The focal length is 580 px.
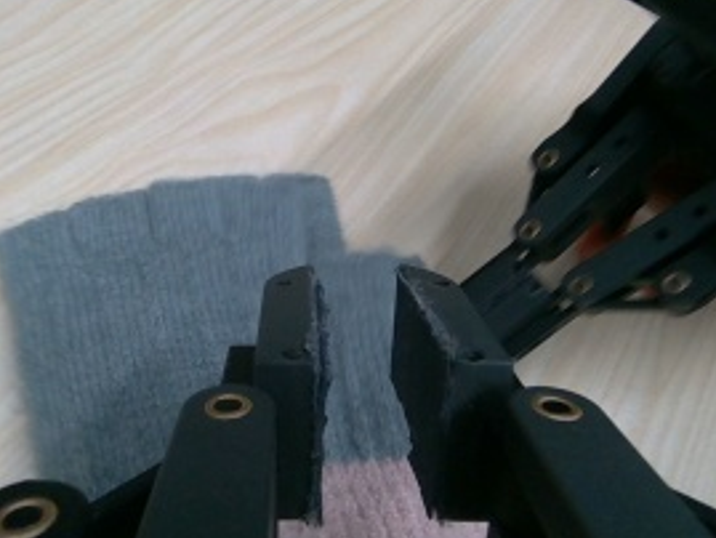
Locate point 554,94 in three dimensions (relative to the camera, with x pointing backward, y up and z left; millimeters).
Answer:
(-296, 86, -96)

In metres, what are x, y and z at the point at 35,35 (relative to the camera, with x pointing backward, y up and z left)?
(-0.223, 0.094, 0.130)

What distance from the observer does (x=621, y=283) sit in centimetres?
16.1

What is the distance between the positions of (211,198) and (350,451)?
99 millimetres

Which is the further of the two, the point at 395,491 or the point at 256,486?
the point at 395,491

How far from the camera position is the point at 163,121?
0.716ft

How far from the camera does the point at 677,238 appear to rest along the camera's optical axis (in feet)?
0.512

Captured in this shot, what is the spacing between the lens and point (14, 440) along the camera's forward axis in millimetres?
144

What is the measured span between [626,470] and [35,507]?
0.062 m

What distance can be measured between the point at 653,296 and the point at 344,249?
0.097m

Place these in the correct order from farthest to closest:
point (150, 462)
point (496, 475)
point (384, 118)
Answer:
point (384, 118)
point (150, 462)
point (496, 475)

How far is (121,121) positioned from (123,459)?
12.8 centimetres

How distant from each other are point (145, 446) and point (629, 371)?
168 mm

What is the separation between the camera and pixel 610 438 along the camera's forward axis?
0.068 meters

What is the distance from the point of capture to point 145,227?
189mm

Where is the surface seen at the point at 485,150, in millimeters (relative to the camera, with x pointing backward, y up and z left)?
(-260, 52, -55)

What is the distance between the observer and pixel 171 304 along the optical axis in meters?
0.177

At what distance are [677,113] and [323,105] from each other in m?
0.134

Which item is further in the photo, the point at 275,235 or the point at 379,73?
the point at 379,73

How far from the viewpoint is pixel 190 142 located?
216 millimetres

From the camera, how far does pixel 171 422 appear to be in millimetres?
158

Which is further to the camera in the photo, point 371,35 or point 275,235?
point 371,35

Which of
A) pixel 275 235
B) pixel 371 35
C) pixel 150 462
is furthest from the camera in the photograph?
pixel 371 35
